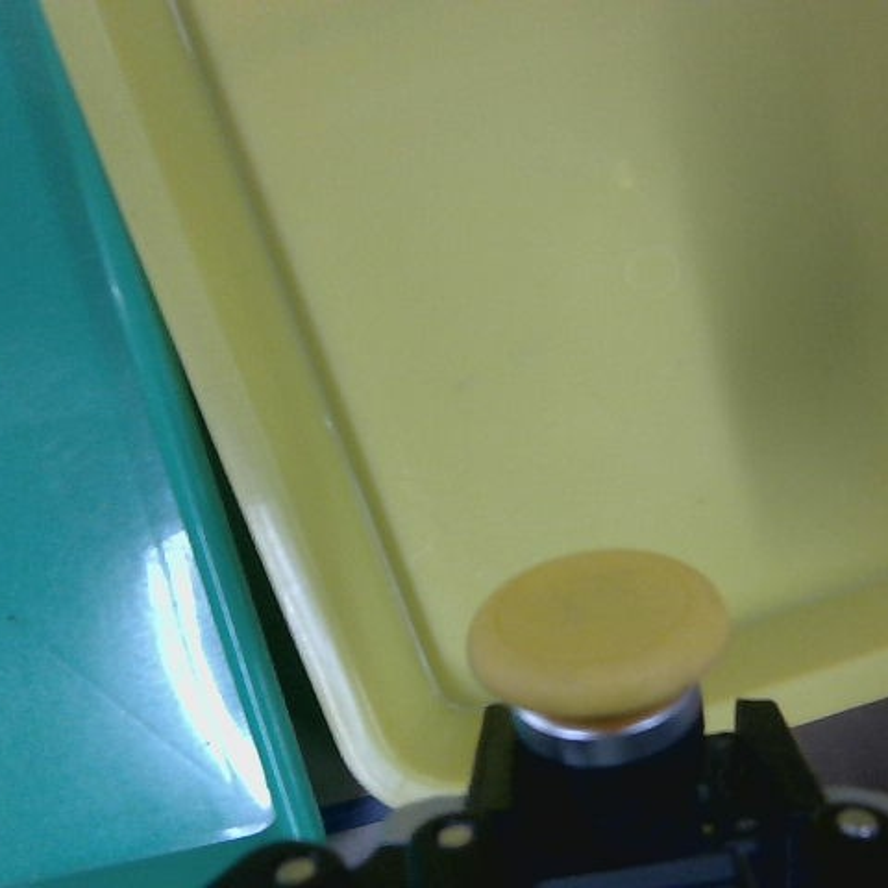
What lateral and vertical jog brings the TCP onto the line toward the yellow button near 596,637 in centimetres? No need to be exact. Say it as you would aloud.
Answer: Left one centimetre, then up three centimetres.
